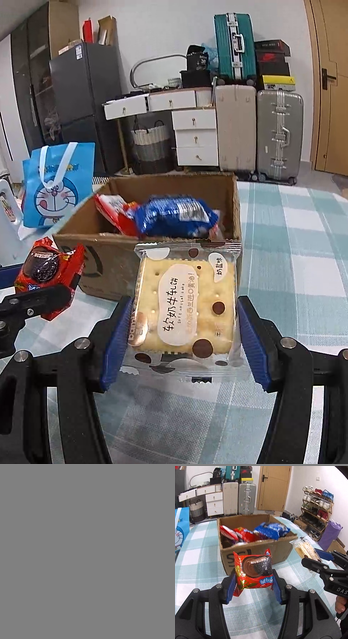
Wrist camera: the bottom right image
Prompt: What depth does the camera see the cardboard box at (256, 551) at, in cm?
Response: 21.9 centimeters

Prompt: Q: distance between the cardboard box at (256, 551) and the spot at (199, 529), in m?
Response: 0.499 meters

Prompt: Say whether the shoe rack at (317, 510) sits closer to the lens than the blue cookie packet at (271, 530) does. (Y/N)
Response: N

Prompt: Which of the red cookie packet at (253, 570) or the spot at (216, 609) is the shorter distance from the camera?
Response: the spot at (216, 609)

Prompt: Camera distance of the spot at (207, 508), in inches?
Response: 60.0 inches

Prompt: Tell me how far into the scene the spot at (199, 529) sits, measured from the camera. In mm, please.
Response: 436 millimeters

